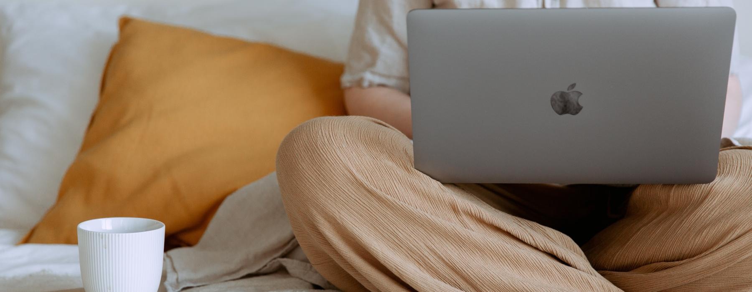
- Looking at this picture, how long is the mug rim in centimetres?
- about 8.2 centimeters
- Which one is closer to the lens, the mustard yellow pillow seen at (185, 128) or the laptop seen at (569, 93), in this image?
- the laptop
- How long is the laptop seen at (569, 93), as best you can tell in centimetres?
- about 28.5 centimeters
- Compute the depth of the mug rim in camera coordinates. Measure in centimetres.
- about 93.2 centimeters
